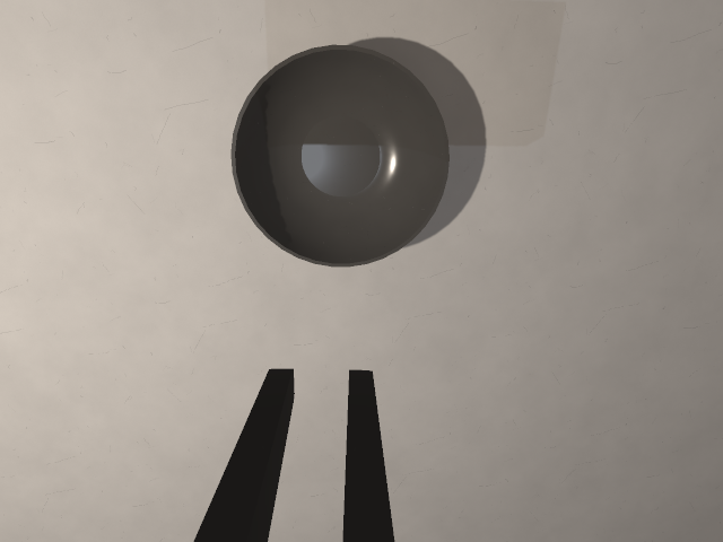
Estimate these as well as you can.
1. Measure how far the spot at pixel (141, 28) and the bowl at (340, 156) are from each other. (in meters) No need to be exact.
0.18 meters.
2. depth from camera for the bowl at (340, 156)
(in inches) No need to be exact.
15 inches.
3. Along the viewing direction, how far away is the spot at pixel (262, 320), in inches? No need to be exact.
18 inches.
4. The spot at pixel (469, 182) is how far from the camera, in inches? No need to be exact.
16 inches.
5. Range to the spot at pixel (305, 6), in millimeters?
354 millimeters.
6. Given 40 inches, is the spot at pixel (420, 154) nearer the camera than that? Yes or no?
Yes.
